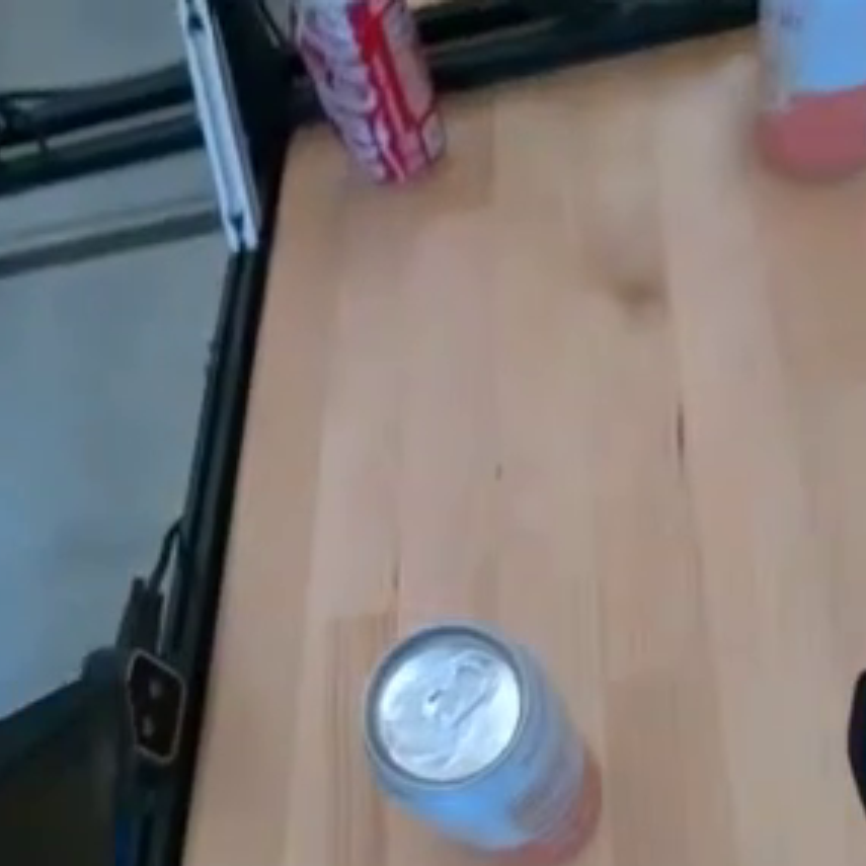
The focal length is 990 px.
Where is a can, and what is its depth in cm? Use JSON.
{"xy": [384, 147], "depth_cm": 58.5}
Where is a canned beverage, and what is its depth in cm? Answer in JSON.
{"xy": [478, 755], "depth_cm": 30.0}
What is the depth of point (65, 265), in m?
2.031
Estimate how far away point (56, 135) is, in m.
0.749
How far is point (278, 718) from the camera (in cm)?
46.1
